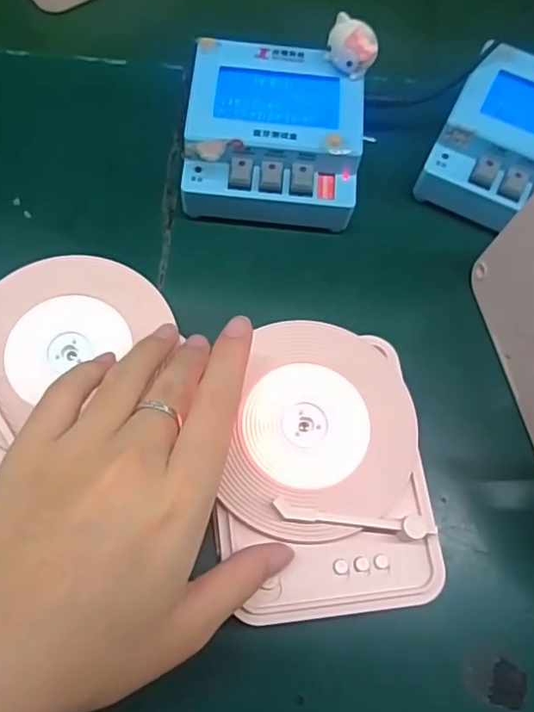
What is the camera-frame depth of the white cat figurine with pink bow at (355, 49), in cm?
31.9
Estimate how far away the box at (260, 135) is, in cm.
34.1
